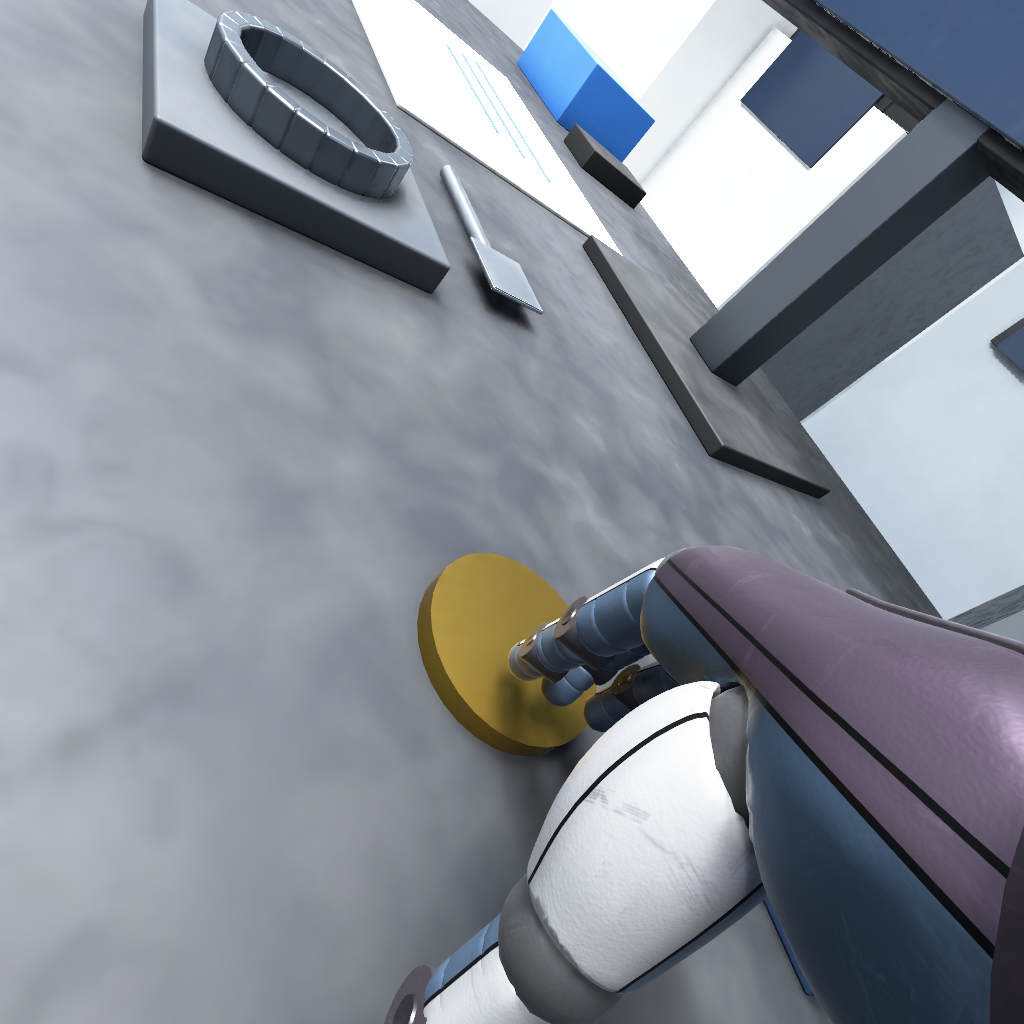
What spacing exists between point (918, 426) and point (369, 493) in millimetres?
1917

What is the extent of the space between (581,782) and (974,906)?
4.4 cm

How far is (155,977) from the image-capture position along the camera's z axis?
10.6 centimetres

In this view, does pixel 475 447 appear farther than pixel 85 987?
Yes

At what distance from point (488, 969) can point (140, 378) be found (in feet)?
0.574

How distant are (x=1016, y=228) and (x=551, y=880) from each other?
393.2cm

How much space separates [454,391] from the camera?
28.6 centimetres

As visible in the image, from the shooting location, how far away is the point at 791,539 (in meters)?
0.484

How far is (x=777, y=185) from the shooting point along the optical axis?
1861mm

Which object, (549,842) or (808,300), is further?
(808,300)

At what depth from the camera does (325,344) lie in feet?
0.800

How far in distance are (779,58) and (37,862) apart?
2518mm

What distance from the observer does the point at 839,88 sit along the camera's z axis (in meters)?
1.749

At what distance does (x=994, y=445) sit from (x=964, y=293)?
2.981ft

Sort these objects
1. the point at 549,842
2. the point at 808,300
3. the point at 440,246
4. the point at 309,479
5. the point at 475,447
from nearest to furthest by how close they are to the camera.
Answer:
the point at 549,842 → the point at 309,479 → the point at 475,447 → the point at 440,246 → the point at 808,300

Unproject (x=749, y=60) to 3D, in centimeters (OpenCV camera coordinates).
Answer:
(78.7, -149.7, 199.8)

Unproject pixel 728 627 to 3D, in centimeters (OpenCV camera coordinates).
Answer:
(3.0, 1.6, 8.3)

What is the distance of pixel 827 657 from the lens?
0.212 feet

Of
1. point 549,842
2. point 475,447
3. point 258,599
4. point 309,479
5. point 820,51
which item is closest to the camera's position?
point 549,842

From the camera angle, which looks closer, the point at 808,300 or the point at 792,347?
the point at 808,300

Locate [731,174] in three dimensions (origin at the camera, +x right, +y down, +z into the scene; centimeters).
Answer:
(72.4, -111.3, 198.8)

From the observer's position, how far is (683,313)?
0.662 metres

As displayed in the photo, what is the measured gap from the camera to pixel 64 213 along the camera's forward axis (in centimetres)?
19.6
